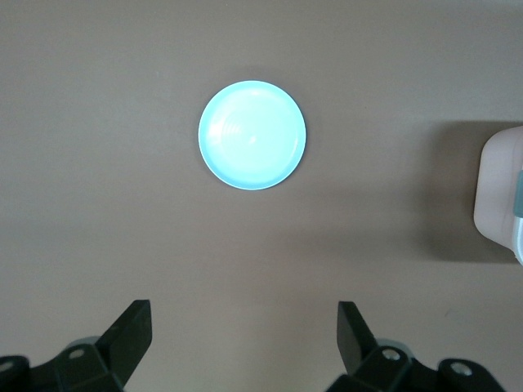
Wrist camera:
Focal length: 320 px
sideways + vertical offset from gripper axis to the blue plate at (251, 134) Go 1.3 cm left and 14.2 cm up.
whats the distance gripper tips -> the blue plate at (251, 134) I'd put it at 43.2 cm.
